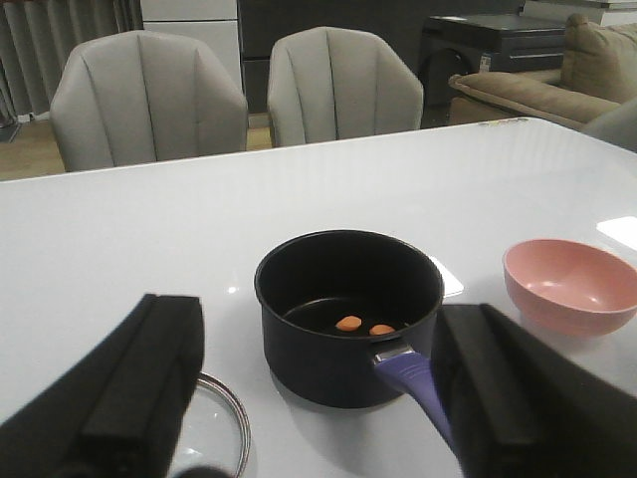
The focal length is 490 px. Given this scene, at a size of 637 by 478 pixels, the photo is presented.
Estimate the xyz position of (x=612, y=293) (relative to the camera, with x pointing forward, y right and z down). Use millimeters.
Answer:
(516, 307, 80)

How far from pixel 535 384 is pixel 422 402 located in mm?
248

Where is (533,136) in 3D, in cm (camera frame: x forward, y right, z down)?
(105.8, 46.2, -17.2)

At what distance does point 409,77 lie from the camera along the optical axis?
1427 mm

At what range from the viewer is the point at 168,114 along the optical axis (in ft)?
4.421

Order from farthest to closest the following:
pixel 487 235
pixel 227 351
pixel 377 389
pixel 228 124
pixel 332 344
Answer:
1. pixel 228 124
2. pixel 487 235
3. pixel 227 351
4. pixel 377 389
5. pixel 332 344

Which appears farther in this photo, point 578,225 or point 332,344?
point 578,225

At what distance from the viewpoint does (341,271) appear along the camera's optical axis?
0.525m

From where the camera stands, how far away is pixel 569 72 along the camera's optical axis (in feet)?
6.166

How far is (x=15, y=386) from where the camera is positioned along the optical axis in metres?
0.441

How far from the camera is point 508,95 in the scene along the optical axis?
5.734 ft

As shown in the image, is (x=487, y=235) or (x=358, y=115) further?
(x=358, y=115)

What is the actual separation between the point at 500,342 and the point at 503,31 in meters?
2.159

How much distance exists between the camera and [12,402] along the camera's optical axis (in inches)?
16.73

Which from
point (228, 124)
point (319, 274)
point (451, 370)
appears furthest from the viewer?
point (228, 124)

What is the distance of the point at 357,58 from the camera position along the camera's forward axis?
1.459 m

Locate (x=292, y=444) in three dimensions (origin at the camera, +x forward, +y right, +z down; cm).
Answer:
(39.0, -2.2, 18.0)

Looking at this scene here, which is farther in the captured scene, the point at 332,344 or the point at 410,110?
the point at 410,110

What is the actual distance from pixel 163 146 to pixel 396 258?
1051 millimetres

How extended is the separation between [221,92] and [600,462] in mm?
1327

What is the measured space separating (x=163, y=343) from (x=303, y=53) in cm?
140.9

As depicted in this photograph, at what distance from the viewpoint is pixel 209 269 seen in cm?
60.4

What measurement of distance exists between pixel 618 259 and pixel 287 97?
0.991 m
